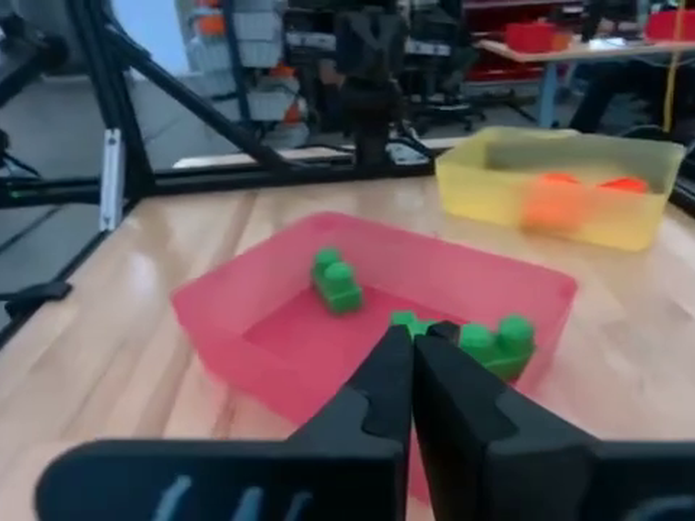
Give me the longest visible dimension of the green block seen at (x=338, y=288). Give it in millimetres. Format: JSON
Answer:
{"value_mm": 64}
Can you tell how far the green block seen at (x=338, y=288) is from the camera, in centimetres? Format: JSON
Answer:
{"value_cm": 41.8}
